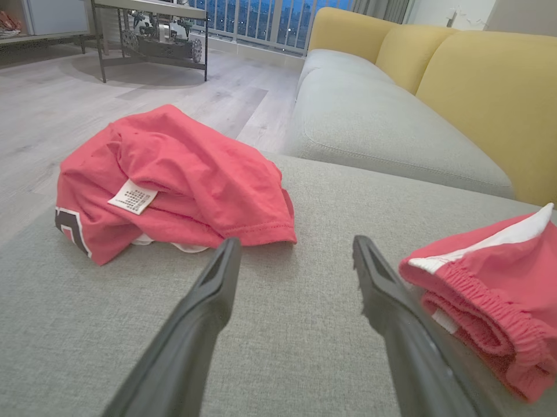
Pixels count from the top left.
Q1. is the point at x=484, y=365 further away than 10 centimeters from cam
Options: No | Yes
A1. Yes

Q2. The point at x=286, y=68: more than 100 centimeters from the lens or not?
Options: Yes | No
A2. Yes

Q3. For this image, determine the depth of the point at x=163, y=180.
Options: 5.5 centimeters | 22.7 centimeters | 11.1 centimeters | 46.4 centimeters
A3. 22.7 centimeters

